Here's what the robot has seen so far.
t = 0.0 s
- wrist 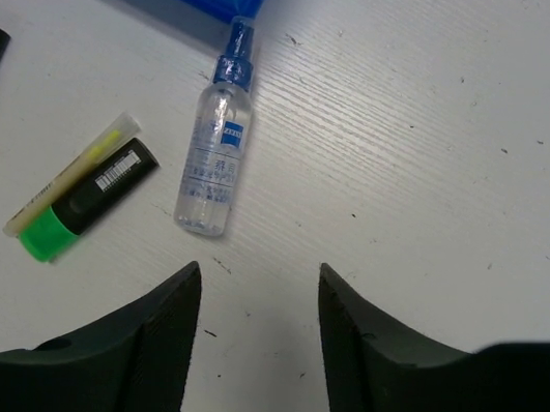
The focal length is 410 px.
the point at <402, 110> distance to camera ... 25.9 centimeters
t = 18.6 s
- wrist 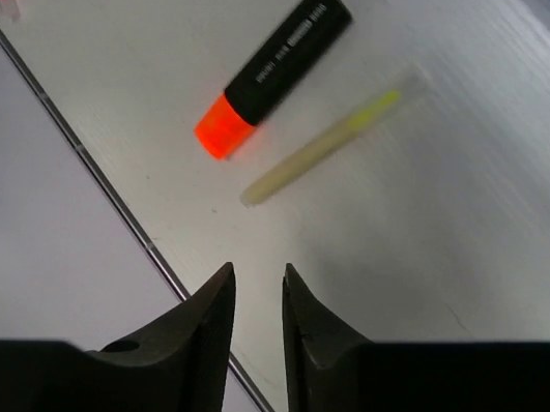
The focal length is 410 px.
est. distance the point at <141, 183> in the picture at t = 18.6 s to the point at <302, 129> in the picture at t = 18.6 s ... 13.6 centimeters
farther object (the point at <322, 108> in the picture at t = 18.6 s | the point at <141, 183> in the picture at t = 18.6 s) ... the point at <141, 183> in the picture at t = 18.6 s
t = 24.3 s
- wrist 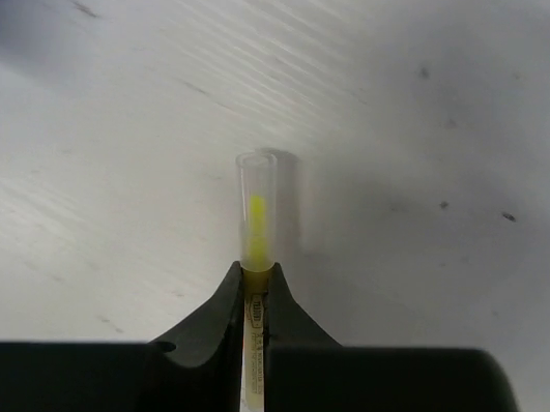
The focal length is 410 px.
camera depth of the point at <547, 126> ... 11.1 centimeters
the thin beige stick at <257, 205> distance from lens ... 15.0 centimeters
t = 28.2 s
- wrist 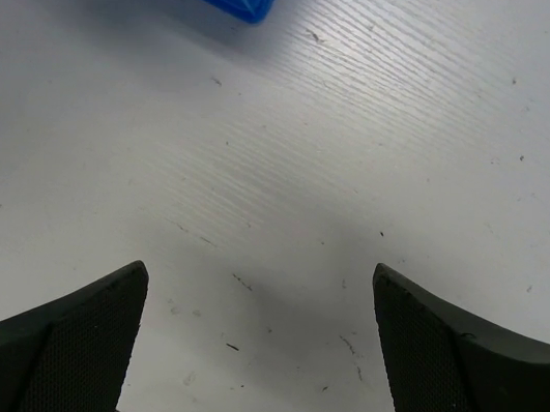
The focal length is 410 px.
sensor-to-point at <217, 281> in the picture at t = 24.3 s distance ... 17.9 centimeters
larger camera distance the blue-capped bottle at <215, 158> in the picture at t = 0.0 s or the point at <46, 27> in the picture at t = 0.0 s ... the point at <46, 27> in the picture at t = 0.0 s
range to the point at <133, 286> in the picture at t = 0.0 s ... 27.7 centimeters
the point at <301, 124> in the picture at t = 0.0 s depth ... 26.5 centimeters
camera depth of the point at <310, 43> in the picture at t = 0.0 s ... 26.4 centimeters
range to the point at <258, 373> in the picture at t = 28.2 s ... 27.2 centimeters
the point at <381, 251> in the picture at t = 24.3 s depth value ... 14.5 centimeters
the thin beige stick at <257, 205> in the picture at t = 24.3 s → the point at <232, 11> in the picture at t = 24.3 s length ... 6.4 centimeters
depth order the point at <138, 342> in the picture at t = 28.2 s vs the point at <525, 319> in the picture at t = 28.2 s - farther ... the point at <138, 342> in the picture at t = 28.2 s
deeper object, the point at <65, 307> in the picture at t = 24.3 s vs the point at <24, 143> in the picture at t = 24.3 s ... the point at <65, 307> in the picture at t = 24.3 s
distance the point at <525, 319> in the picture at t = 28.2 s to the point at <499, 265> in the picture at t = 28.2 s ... 3.8 centimeters
